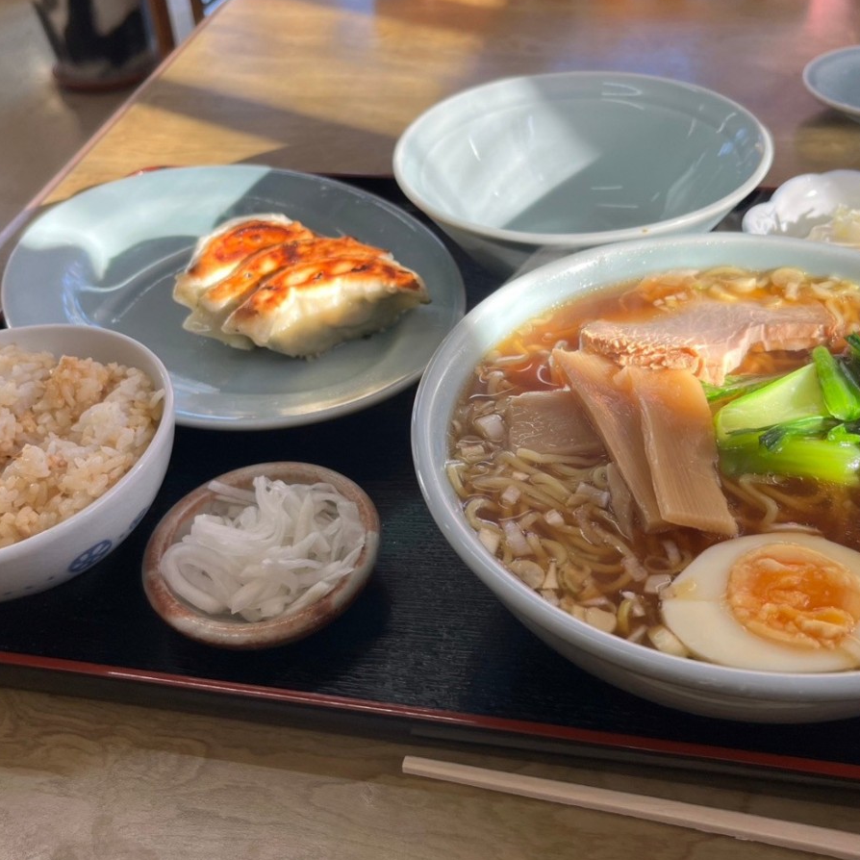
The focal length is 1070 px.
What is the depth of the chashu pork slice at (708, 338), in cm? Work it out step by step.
Endpoints: (582, 328), (834, 338)
True size: about 9.8 cm
Size in the image = sqrt((834 - 582)^2 + (338 - 328)^2) = 252 px
Distance = focal length * true size / size in the image = 1070 * 9.8 / 252 = 41.6 cm
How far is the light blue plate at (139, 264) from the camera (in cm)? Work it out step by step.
Endpoints: (1, 295), (465, 295)
True size: about 23.3 cm
Size in the image = 465 - 1 = 464 px
Distance = focal length * true size / size in the image = 1070 * 23.3 / 464 = 53.7 cm
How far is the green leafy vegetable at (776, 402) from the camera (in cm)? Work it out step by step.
Endpoints: (714, 418), (822, 393)
True size: about 3.9 cm
Size in the image = sqrt((822 - 714)^2 + (418 - 393)^2) = 111 px
Distance = focal length * true size / size in the image = 1070 * 3.9 / 111 = 37.6 cm
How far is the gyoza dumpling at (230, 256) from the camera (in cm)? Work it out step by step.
Endpoints: (174, 299), (299, 222)
True size: about 7.1 cm
Size in the image = sqrt((299 - 174)^2 + (299 - 222)^2) = 147 px
Distance = focal length * true size / size in the image = 1070 * 7.1 / 147 = 51.7 cm
